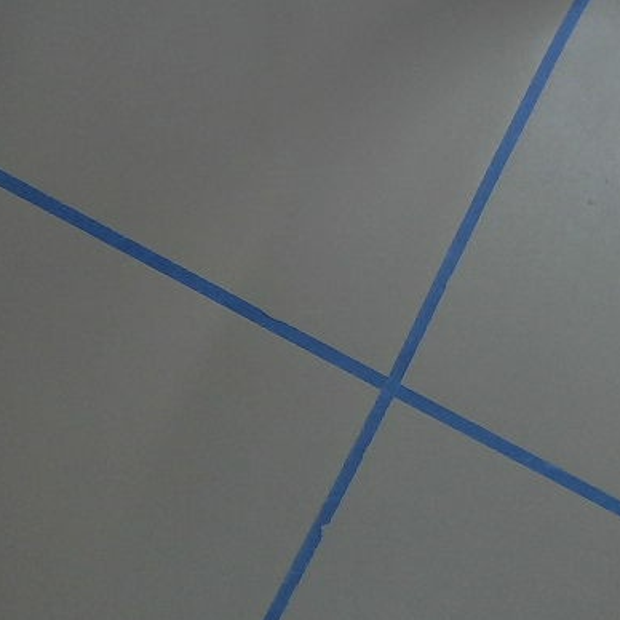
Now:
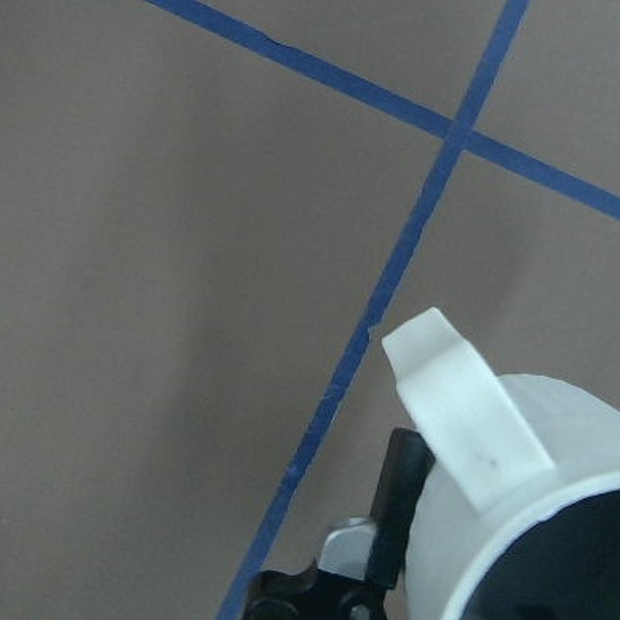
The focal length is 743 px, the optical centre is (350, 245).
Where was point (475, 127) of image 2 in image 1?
[402, 382]
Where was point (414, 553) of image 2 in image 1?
out of view
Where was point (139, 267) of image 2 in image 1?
[154, 473]
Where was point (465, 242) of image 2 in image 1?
[392, 463]
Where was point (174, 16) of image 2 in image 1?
[201, 295]
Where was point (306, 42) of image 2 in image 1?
[289, 318]
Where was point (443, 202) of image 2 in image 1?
[377, 433]
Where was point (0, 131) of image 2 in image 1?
[64, 367]
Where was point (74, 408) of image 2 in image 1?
[88, 584]
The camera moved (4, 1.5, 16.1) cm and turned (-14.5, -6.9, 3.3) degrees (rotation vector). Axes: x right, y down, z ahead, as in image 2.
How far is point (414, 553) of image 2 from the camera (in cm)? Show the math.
In image 1: out of view, so can't triangulate
Depth by eye: about 18.3 cm
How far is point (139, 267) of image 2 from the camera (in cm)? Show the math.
In image 1: (154, 473)
Lens distortion: small
Without the rotation = (154, 473) rotated by (14.5, 6.9, -3.3) degrees = (261, 283)
Shift in x = 261 - 139 = 122 px
Pixels from centre = 261 - 350 = -89 px
Depth = (focal length * move right - pixels from centre * move ahead) / shift = (743 * 4 - (-89) * 16.1) / 122 = (2972 - (-1432.9)) / 122 = 4404.9 / 122 = 36.1 cm
